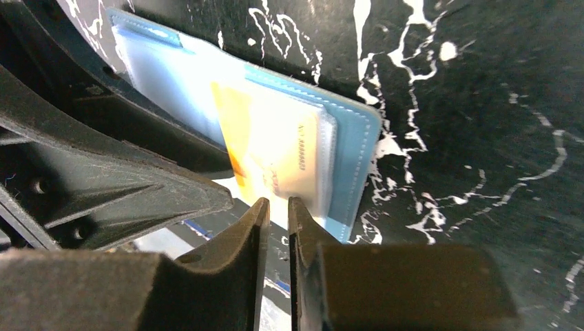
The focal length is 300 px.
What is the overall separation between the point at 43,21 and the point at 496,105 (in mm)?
172

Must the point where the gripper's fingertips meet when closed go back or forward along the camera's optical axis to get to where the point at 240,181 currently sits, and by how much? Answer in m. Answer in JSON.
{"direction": "forward", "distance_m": 0.028}

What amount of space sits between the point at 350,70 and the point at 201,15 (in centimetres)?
7.1

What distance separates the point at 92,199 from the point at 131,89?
5.8 cm

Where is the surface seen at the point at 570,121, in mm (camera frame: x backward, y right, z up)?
(-72, 68, 12)

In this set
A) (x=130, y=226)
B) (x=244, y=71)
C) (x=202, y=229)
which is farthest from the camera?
(x=202, y=229)

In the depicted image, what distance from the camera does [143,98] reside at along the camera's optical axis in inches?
6.08

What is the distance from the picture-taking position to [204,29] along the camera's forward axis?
13.0 centimetres

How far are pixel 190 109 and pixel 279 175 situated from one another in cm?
6.5

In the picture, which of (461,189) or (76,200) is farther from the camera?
(76,200)

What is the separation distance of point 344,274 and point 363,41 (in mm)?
79

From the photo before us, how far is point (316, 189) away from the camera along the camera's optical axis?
14.2 cm

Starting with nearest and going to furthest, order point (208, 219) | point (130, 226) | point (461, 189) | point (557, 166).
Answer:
point (557, 166), point (461, 189), point (130, 226), point (208, 219)

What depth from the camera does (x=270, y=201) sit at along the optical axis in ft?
0.564

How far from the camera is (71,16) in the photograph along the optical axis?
0.200 m

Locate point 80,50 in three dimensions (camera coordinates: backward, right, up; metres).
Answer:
(-0.138, -0.099, 0.055)

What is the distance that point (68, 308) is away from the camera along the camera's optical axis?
0.029 meters

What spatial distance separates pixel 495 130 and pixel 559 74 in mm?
19

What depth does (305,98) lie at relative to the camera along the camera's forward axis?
11.6cm

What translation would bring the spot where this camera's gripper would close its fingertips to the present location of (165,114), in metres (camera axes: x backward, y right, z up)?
(-0.008, -0.059, 0.046)

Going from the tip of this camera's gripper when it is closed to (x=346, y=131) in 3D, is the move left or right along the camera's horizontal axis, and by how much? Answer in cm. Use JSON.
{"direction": "right", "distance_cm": 2.8}

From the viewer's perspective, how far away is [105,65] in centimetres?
14.8

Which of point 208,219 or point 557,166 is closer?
point 557,166

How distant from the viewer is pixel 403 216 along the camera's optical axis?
124mm

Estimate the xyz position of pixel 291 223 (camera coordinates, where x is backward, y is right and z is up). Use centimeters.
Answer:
(-11.3, 0.0, -2.1)

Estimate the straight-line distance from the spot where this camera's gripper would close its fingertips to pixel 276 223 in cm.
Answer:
5.2
